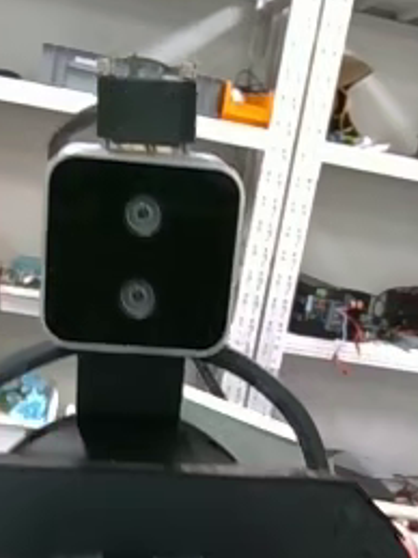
The Euclidean distance from the surface at (395, 192) to the surface at (70, 332) measures 9.7 ft.
The surface at (52, 298) appears at a camera distance of 0.6 ft.
The surface at (395, 192) sits 10.0 ft from the camera.
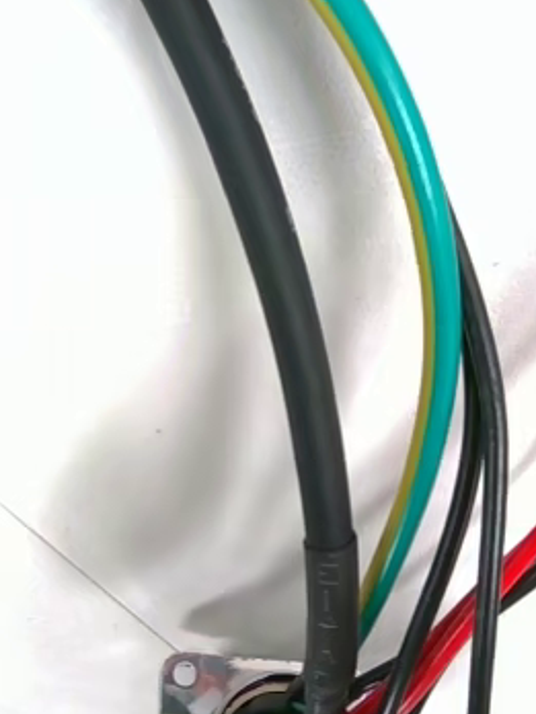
The surface at (155, 639) appears at a camera distance of 0.4 ft.
The surface at (475, 68) sits 0.3 ft from the camera.
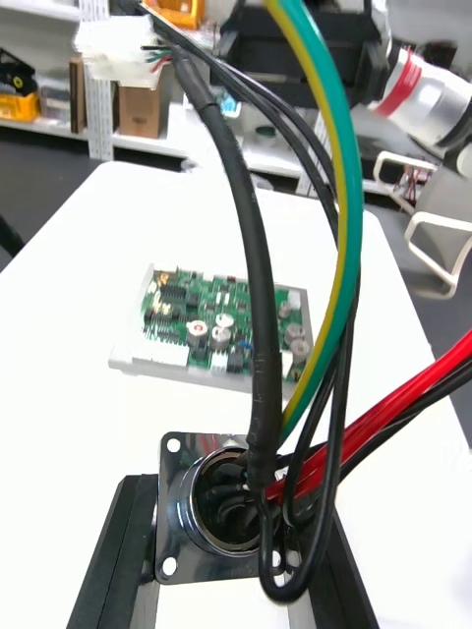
The surface at (21, 157) appears at a camera distance of 7.8 ft.
The surface at (369, 73) sits 0.9 ft from the camera.
